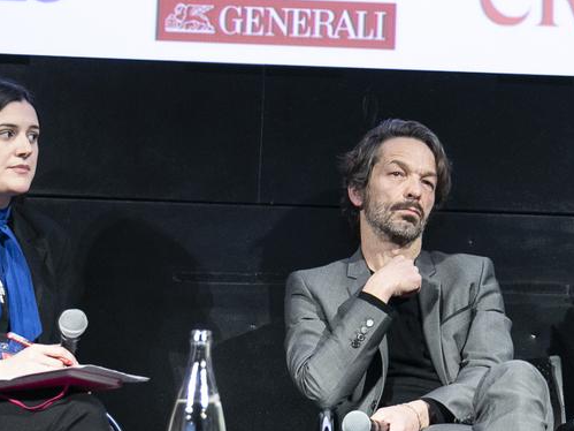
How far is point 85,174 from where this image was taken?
3.50 m

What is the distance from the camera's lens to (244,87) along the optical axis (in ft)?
11.5

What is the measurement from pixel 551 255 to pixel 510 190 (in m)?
0.18

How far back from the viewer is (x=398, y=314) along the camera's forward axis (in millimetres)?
3201

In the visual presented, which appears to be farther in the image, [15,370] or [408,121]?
[408,121]

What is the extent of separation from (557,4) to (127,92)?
1004 millimetres

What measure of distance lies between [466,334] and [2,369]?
38.1 inches

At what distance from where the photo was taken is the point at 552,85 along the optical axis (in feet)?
11.4

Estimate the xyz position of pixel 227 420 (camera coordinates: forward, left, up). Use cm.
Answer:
(342, 14, -46)

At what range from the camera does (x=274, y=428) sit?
3415mm

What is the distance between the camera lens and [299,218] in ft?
11.4

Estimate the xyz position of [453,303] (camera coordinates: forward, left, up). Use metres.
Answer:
(3.17, -0.35, -0.19)

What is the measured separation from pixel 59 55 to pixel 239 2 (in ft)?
1.39

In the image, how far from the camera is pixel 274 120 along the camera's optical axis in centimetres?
350

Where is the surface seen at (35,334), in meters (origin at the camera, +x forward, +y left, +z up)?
(3.09, 0.51, -0.24)

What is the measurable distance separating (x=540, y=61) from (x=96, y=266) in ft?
3.66

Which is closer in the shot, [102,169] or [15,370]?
[15,370]

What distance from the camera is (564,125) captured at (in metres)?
3.46

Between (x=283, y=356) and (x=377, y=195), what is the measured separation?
47cm

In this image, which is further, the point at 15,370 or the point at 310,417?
the point at 310,417

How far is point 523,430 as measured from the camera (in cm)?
255
